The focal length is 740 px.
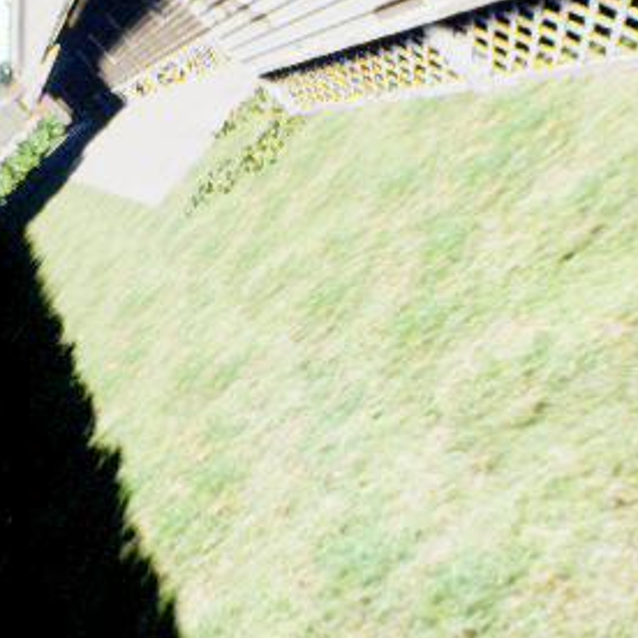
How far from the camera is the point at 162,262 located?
38.6 feet

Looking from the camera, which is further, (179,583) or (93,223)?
(93,223)

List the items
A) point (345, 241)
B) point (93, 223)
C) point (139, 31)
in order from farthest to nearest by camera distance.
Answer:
point (139, 31)
point (93, 223)
point (345, 241)

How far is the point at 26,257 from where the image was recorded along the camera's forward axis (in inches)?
978

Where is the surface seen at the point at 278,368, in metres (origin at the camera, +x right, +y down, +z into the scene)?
(-0.40, 0.44, 6.65)

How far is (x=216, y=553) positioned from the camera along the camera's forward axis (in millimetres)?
5391

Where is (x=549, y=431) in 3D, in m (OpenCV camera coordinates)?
(1.18, 0.59, 4.15)

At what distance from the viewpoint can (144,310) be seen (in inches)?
421

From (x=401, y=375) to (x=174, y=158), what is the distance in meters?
13.3

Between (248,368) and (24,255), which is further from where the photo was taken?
(24,255)

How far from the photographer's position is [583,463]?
12.7 ft

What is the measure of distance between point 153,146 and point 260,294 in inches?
561

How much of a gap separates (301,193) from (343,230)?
184 cm

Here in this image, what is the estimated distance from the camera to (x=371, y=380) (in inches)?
219

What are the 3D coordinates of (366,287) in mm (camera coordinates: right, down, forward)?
(369, -274, 6557)

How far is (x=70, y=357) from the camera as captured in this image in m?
11.9

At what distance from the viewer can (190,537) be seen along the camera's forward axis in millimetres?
5760

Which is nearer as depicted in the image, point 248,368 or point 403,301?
point 403,301

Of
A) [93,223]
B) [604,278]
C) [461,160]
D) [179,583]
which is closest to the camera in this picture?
[604,278]

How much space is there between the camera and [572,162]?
572 cm

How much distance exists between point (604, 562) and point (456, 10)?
484 cm

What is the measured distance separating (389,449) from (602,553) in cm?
163

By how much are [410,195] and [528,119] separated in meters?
1.21
